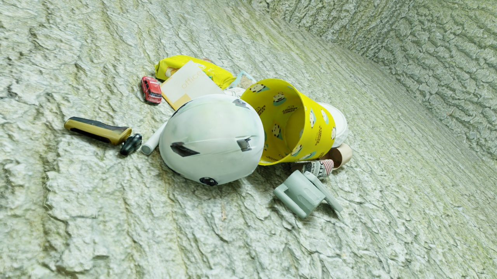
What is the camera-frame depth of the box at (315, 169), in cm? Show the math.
Opposite edges: (292, 168), (333, 165)
Actual size across the line of sight ≈ 13.0 cm
Size in the image = √((333 - 292)² + (168 - 165)²) = 41 px
Focal length ≈ 360 px
Distance = focal length × actual size / size in the image = 360 × 13.0 / 41 = 114.1 cm
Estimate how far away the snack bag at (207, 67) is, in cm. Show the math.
Opposite edges: (155, 65), (236, 78)
Actual size across the line of sight ≈ 27.5 cm
Size in the image = √((236 - 155)² + (78 - 65)²) = 82 px
Distance = focal length × actual size / size in the image = 360 × 27.5 / 82 = 120.7 cm
